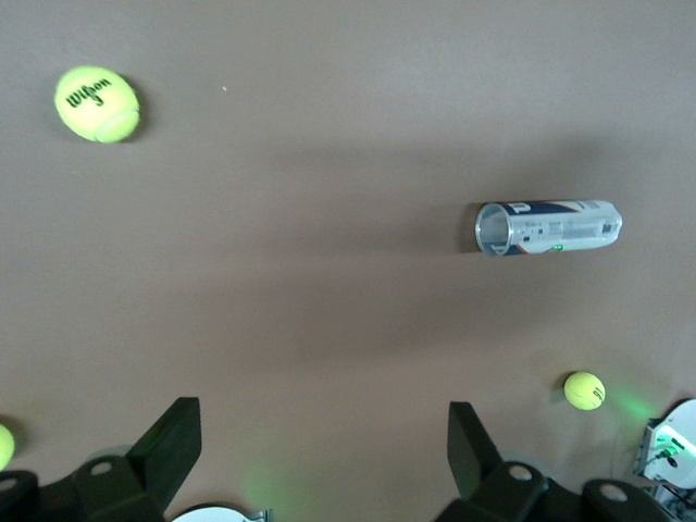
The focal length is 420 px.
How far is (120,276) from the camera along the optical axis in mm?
492

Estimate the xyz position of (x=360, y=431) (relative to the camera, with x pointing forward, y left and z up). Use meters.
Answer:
(0.686, -0.015, -0.270)

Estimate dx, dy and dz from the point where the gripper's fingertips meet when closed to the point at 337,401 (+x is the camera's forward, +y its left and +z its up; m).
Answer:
(0.487, 0.011, -0.148)

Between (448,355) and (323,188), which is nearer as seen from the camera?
(323,188)

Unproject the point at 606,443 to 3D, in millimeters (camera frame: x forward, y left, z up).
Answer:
(919, -561, -391)

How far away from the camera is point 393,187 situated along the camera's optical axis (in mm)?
562

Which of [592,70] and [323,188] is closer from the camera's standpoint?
[323,188]

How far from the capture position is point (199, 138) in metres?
0.470

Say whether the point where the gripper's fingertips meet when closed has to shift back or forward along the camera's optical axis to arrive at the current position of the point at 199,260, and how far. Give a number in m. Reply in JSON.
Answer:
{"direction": "forward", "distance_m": 0.350}

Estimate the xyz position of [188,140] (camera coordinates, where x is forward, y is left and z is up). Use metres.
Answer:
(0.467, 0.181, 0.139)

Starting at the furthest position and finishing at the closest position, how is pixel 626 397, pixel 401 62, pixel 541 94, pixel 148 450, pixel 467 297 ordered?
pixel 626 397
pixel 467 297
pixel 541 94
pixel 401 62
pixel 148 450

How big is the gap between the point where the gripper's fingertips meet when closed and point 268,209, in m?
0.391

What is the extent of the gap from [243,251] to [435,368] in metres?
0.369

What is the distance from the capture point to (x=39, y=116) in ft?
1.374

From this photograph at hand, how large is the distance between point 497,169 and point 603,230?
0.178 m

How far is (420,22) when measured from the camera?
0.502m

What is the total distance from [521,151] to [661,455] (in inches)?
32.48

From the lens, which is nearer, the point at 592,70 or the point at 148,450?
the point at 148,450

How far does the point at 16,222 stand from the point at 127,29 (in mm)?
232

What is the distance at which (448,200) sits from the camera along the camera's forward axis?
0.595m

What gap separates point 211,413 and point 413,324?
0.320m

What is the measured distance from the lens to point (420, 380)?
68.9cm

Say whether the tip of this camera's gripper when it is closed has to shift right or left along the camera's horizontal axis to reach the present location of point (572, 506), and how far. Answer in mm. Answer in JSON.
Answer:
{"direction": "right", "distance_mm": 63}

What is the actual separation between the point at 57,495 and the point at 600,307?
0.851 meters

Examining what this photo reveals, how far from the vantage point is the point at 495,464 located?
0.376 ft

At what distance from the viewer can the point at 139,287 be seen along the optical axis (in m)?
0.503

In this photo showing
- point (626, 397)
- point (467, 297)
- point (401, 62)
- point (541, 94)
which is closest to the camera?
point (401, 62)
